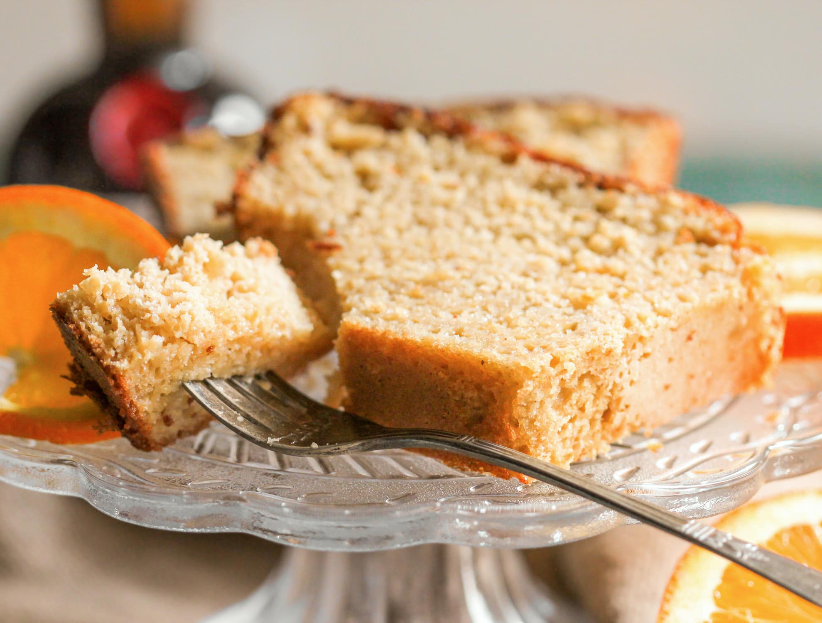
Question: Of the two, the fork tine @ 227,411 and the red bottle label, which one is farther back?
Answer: the red bottle label

